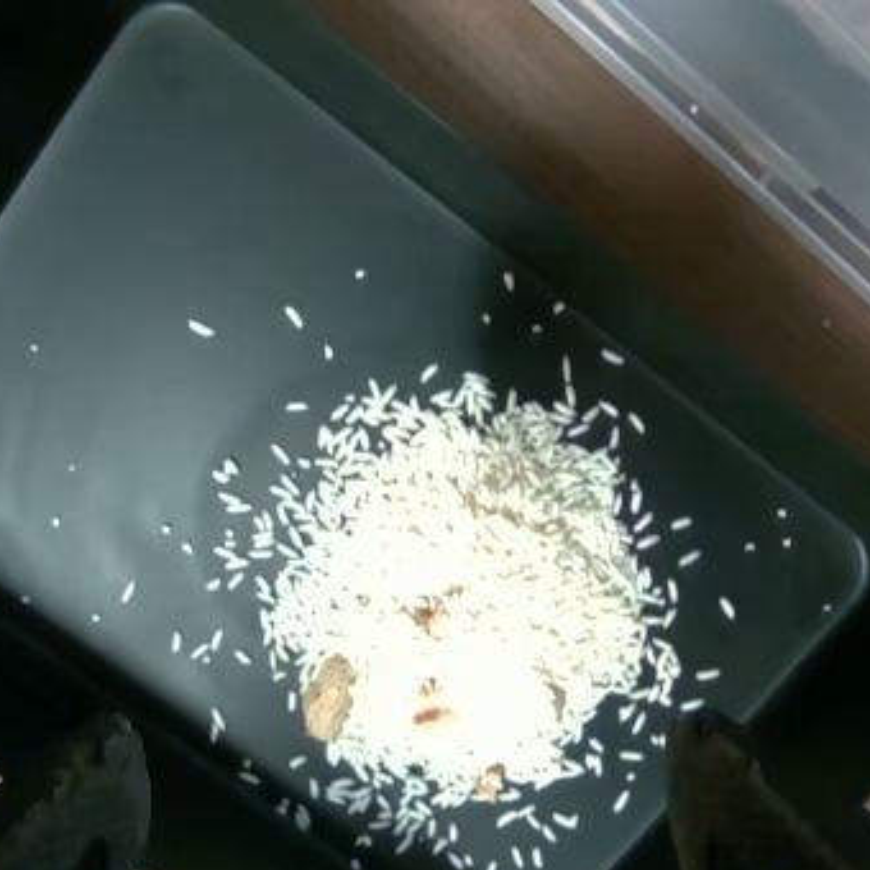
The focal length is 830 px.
Is the pointing axis of your fingers within 3 cm of the black tray located at (x=218, y=190)? (Y/N)
Answer: N
What's the forward offset of the black tray located at (x=218, y=190) from the fingertips along the tool axis? Give it in centimeters.
Answer: 15.2
